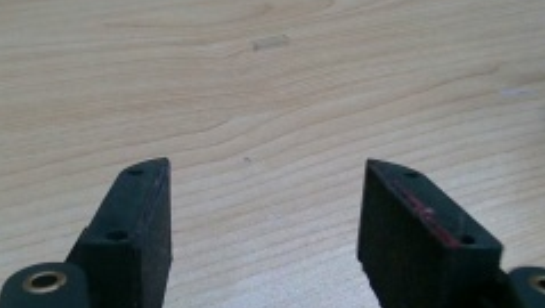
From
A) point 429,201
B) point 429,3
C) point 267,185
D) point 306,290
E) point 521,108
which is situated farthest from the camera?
point 429,3

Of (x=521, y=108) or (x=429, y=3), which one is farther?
(x=429, y=3)

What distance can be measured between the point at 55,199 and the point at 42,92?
2.62 inches

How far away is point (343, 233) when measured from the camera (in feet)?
0.59

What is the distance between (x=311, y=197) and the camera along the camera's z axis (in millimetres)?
192

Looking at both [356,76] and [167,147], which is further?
[356,76]

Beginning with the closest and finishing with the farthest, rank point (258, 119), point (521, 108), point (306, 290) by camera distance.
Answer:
point (306, 290) < point (258, 119) < point (521, 108)

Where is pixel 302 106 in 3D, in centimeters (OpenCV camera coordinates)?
(1.3, -2.2, 23.3)

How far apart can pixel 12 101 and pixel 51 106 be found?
18 mm

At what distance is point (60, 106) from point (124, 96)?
0.03m

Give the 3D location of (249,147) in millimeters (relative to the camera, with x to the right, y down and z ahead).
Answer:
(-10, -3, 208)

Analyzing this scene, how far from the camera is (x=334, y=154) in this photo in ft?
0.70

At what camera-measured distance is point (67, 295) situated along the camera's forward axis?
0.06 meters

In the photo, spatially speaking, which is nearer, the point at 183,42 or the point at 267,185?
the point at 267,185

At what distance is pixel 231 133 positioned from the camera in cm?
21.3

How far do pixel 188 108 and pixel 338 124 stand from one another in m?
0.07

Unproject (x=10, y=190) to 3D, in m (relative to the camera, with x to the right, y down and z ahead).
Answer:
(-0.097, 0.013, 0.173)

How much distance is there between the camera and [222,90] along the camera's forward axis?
0.767 ft

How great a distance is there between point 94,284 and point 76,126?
14.6cm

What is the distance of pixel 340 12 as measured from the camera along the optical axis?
12.05 inches

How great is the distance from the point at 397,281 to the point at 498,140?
0.17m

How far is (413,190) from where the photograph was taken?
91 millimetres

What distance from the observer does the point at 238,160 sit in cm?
20.1
